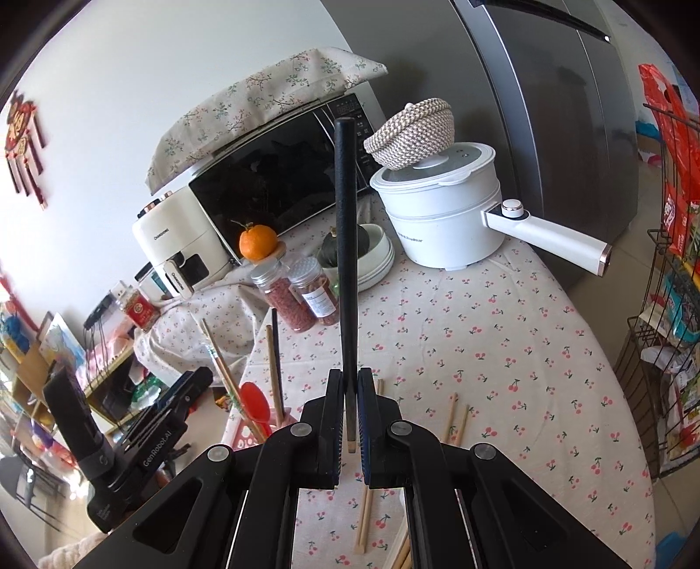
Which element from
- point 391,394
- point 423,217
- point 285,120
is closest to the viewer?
point 391,394

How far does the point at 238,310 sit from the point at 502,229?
2.122ft

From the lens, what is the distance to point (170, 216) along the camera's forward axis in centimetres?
56.1

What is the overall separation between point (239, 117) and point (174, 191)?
0.436 m

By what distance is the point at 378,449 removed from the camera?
70 millimetres

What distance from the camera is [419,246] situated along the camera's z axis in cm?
45.2

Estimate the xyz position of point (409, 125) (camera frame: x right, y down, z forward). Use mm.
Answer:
(88, -279, 337)

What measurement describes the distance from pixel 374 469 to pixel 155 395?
40.74 inches

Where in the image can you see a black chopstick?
[346,263]

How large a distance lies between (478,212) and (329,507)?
1.502 feet

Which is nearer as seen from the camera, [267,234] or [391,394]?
[391,394]

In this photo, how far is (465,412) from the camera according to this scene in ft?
0.915

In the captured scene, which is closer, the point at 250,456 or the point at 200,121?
the point at 250,456

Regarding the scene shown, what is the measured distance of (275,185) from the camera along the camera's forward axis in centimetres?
56.2

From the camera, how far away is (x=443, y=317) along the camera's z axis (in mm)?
397

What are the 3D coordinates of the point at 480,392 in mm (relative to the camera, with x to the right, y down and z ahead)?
(155, 102, 288)

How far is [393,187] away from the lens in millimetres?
384

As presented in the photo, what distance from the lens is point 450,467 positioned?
0.062 metres
